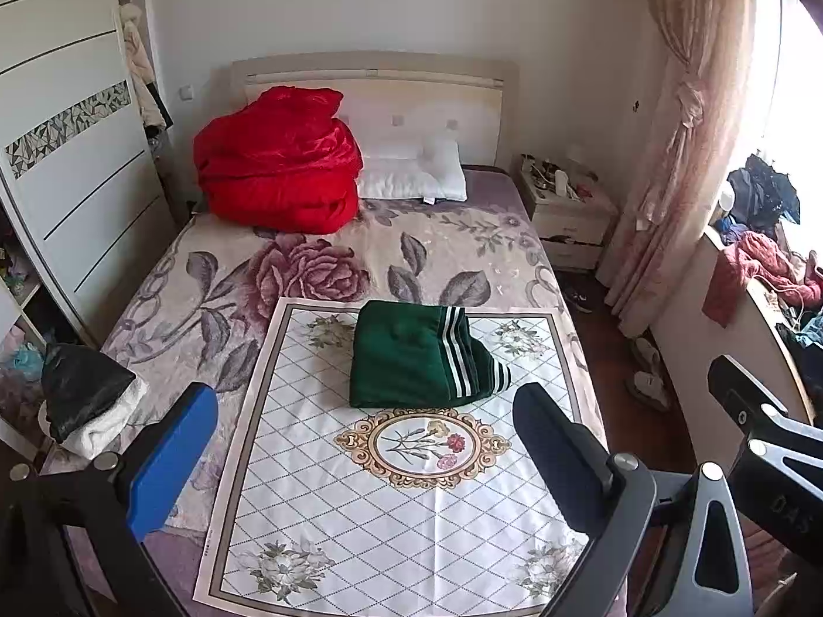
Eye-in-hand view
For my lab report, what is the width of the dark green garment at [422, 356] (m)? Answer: Probably around 0.345 metres.
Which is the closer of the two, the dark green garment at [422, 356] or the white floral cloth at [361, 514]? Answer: the white floral cloth
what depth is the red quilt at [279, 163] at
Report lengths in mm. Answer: About 1173 millimetres from the camera.
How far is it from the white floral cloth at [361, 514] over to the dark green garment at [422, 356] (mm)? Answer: Estimated: 398 millimetres.
